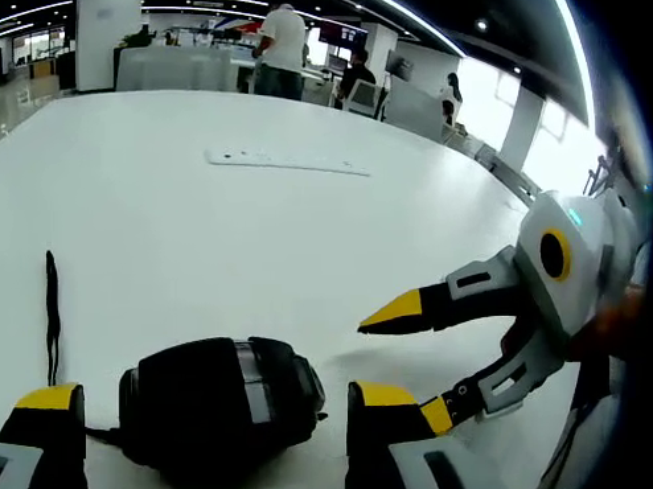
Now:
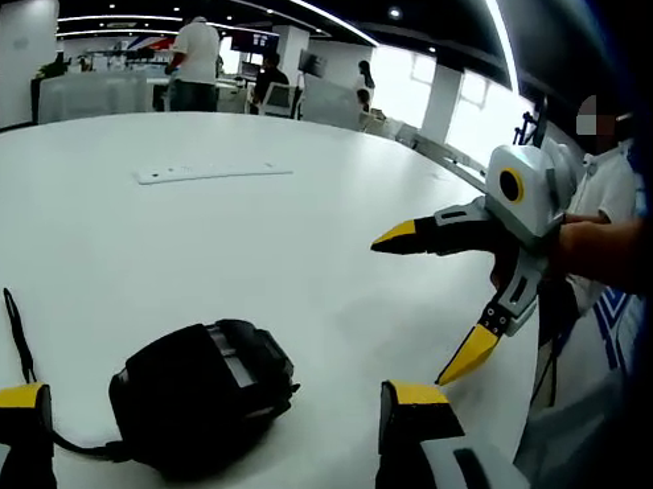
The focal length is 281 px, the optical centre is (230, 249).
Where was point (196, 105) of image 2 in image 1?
[281, 91]
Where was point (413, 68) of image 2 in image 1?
[497, 86]
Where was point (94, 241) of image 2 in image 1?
[151, 216]
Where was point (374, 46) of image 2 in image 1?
[461, 57]
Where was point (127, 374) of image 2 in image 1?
[138, 376]
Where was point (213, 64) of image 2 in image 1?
[300, 53]
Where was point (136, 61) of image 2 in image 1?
[223, 41]
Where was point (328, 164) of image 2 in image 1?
[406, 173]
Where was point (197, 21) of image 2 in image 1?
[284, 8]
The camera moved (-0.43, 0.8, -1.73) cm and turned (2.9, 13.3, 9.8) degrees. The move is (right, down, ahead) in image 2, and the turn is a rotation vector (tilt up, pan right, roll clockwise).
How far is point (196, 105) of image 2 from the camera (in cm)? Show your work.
Same point in image 1: (281, 91)
Lens distortion: too large to triangulate
Estimated depth ≈ 276.1 cm
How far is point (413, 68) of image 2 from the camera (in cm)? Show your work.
Same point in image 1: (497, 86)
Lens distortion: too large to triangulate
Estimated depth ≈ 397.0 cm
